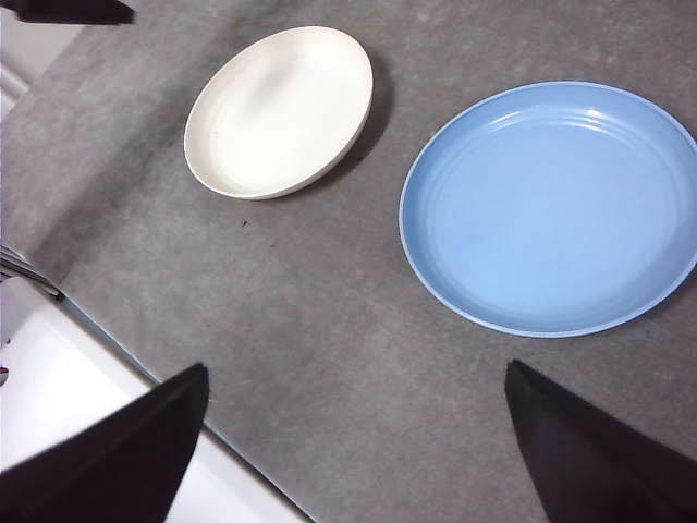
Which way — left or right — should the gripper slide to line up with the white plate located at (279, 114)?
Left
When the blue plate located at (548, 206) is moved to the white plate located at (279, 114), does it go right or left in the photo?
Left
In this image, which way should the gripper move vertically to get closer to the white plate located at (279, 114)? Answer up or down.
Up
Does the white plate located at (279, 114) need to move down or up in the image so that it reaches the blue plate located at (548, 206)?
Down
